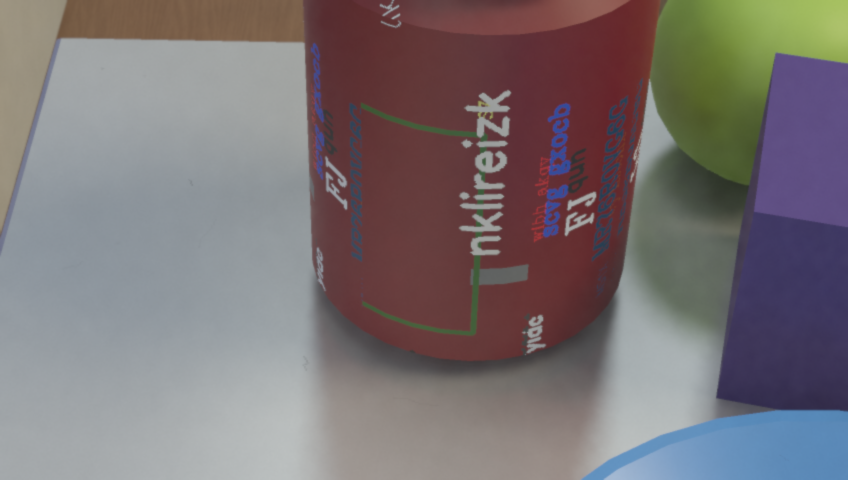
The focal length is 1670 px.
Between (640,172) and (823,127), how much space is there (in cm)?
8.3

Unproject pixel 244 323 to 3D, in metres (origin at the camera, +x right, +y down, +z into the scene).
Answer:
(-0.043, 0.020, 0.399)

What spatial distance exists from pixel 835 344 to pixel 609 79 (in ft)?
0.261

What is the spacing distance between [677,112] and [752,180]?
34mm

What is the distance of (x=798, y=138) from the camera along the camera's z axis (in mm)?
363

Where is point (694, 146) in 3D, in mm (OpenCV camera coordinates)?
(68, -24, 421)

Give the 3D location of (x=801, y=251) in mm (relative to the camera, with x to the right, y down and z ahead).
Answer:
(79, 2, 349)

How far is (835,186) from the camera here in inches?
13.84

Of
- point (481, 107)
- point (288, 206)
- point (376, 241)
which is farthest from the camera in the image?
point (288, 206)

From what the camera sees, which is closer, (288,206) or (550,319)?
(550,319)

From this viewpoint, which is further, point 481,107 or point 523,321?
point 523,321

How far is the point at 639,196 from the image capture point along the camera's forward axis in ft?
1.429

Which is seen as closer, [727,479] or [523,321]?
[727,479]

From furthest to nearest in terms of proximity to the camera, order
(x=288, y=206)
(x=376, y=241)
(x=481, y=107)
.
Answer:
(x=288, y=206), (x=376, y=241), (x=481, y=107)

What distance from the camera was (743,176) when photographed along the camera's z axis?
42.0cm

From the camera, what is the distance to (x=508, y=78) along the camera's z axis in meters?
0.329

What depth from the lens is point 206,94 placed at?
46.4cm

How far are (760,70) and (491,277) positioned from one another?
0.089 metres

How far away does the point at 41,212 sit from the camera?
1.399ft

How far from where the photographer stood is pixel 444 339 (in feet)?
1.243

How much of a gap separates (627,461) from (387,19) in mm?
102

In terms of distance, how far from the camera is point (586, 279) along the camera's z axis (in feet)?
1.245

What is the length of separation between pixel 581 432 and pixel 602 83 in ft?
0.273
